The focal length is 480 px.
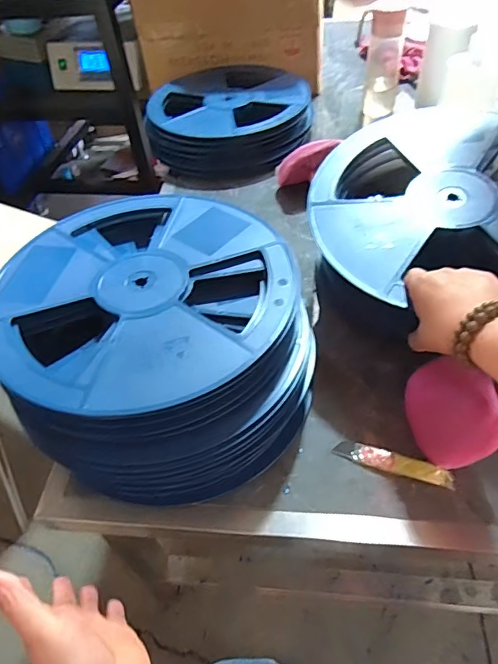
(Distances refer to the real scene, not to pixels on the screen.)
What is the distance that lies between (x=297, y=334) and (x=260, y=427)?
104 millimetres

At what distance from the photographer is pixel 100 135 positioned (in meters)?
2.03

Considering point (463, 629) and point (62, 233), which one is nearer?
point (62, 233)

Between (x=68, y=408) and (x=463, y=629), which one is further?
(x=463, y=629)

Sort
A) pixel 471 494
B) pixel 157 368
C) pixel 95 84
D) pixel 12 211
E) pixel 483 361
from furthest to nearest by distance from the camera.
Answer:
pixel 95 84
pixel 12 211
pixel 471 494
pixel 157 368
pixel 483 361

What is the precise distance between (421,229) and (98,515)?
18.42 inches

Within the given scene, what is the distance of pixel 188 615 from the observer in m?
0.82

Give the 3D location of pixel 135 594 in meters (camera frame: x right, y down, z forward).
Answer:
(-0.198, 0.460, 0.837)

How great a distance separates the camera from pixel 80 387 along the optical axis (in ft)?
1.37

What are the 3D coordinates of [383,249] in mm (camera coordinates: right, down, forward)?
(149, -91, 528)

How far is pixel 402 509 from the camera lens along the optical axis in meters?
0.48

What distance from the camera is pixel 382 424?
53.2 centimetres

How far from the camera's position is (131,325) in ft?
1.52

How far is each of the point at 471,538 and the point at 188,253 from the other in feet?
1.33

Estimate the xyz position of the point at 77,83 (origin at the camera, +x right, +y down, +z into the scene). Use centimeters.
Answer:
(-53.8, -77.9, 149.5)

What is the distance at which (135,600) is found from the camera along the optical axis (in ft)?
2.72

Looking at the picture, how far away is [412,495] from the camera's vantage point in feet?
1.60

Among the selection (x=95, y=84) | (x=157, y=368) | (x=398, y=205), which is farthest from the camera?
(x=95, y=84)

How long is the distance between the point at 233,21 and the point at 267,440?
0.93 metres

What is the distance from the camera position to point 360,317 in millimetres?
636

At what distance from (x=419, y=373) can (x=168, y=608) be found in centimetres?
61.8

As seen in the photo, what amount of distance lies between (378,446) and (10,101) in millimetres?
1634
